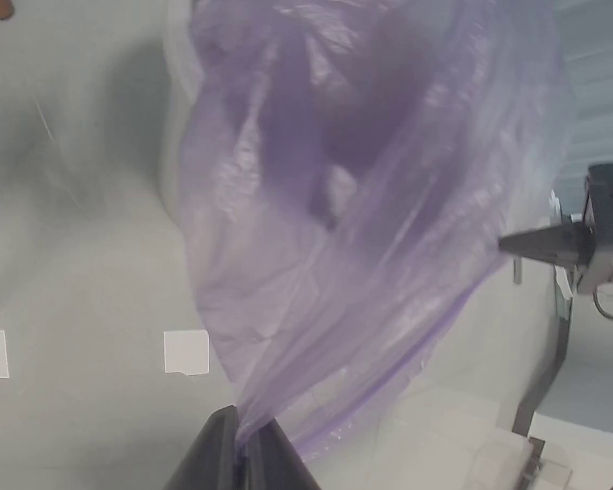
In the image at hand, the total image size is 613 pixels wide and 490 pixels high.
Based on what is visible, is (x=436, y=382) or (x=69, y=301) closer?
(x=69, y=301)

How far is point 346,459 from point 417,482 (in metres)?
0.369

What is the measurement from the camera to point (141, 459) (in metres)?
0.236

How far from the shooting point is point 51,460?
0.565 ft

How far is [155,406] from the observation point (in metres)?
0.255

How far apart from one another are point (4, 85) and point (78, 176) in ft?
0.540

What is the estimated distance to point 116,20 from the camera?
0.840 feet

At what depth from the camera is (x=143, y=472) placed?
0.234 m

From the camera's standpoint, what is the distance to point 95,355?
0.738ft

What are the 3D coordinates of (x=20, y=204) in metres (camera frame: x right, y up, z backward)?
(-0.292, 0.050, -0.192)

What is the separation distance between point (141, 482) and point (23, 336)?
0.231 meters

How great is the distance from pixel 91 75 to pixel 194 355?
0.367m

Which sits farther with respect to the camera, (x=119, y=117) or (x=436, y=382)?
(x=436, y=382)

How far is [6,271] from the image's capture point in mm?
178

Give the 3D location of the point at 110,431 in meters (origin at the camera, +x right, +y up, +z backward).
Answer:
(-0.211, -0.214, -0.221)

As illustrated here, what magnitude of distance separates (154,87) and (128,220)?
174 millimetres

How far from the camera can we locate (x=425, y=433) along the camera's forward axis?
586 mm

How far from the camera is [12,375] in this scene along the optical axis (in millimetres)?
166

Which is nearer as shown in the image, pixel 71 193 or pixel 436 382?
pixel 71 193

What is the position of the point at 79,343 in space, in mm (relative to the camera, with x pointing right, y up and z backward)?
(-233, -104, -217)

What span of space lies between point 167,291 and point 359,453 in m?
0.459
